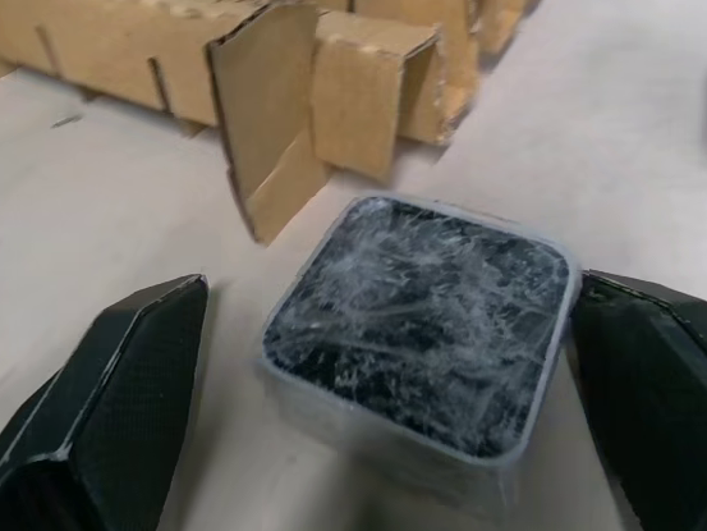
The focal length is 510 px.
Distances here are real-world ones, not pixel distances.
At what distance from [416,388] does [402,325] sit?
0.036 feet

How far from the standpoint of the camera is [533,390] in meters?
0.075

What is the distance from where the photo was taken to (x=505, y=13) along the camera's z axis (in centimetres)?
15.3

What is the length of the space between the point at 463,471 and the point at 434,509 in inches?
0.61

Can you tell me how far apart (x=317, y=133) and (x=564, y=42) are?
0.353 ft

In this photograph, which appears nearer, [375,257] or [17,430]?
[17,430]

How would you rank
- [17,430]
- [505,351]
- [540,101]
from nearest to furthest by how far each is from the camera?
[17,430]
[505,351]
[540,101]

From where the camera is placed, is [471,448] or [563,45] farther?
[563,45]

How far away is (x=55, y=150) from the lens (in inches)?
5.73

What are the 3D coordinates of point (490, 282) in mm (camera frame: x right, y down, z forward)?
(23, 3, 87)

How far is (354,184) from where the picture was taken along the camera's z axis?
0.129m

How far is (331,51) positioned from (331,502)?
8.4cm

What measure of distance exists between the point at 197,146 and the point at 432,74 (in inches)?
2.77

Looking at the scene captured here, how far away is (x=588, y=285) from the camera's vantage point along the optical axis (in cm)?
9.1

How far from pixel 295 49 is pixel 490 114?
6.9cm

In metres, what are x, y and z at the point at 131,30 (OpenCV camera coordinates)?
(-0.057, -0.061, 0.126)

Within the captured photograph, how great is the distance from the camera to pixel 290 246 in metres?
0.118

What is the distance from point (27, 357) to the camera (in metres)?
0.102

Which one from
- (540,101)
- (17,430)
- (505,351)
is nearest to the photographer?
(17,430)

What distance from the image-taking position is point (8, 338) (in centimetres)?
10.5

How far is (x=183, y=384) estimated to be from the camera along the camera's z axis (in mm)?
90

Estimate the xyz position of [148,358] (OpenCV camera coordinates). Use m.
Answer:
(-0.030, 0.014, 0.073)
